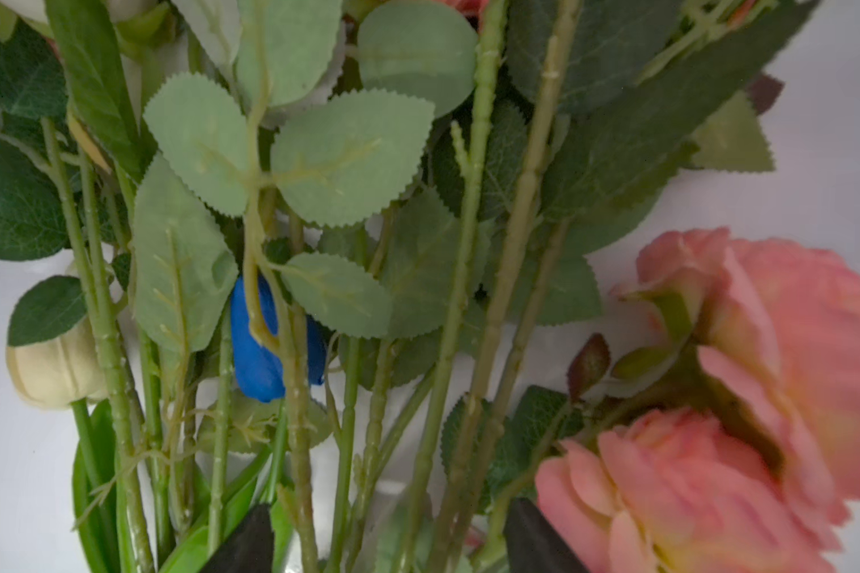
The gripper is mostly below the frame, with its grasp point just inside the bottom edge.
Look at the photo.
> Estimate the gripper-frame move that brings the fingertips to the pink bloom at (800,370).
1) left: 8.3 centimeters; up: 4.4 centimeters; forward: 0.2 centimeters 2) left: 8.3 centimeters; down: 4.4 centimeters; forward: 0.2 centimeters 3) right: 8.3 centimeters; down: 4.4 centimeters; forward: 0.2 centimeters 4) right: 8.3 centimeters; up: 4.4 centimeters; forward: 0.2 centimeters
4) right: 8.3 centimeters; up: 4.4 centimeters; forward: 0.2 centimeters
